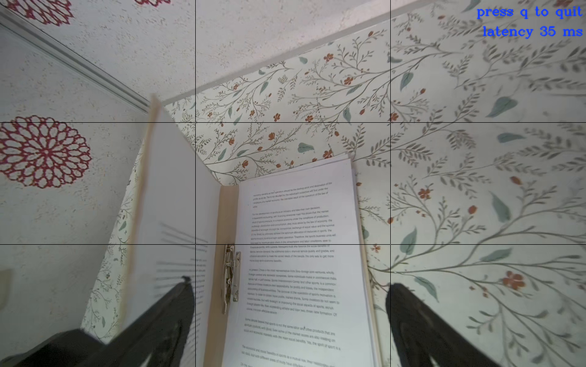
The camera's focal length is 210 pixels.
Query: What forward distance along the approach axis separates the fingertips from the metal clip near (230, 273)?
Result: Approx. 7.2 inches.
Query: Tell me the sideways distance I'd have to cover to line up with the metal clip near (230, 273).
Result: Approximately 4.0 inches left.
